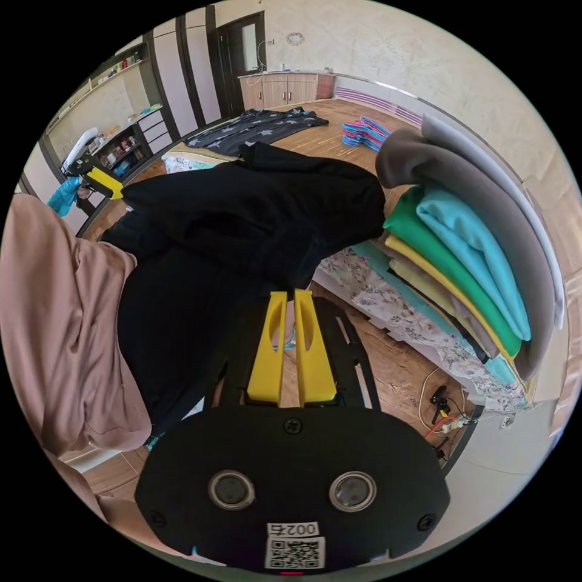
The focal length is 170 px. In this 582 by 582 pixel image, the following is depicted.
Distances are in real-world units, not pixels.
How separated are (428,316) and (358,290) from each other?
250mm

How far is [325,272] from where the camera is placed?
2.295 ft

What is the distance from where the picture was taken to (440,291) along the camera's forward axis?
0.879 feet

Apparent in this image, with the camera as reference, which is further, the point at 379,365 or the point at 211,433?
the point at 379,365

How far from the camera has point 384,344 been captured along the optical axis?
888 mm

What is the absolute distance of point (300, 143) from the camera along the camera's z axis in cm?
54.1

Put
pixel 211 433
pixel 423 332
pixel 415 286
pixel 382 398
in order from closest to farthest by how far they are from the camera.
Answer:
pixel 211 433, pixel 415 286, pixel 423 332, pixel 382 398

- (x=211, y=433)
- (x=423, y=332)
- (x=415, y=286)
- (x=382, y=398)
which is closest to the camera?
(x=211, y=433)

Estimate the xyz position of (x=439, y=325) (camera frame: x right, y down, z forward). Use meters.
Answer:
(0.455, 0.095, 0.401)

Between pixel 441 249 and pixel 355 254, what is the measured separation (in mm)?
275

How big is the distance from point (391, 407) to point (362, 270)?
86.3 cm

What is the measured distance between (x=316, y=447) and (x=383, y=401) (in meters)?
1.06

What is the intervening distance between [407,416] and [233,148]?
1.65 meters

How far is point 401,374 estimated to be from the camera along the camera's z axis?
0.82m

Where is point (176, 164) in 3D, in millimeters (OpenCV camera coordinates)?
(-607, -681, 605)

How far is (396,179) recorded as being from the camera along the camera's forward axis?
168mm

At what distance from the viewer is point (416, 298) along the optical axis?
15.77 inches

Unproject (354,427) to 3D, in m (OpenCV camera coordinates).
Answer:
(0.020, 0.043, 0.043)

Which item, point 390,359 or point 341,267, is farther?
point 390,359

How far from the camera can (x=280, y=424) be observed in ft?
0.15

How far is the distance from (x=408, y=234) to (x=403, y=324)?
1.535 ft

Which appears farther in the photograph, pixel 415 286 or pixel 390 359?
pixel 390 359

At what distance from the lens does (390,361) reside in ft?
2.80
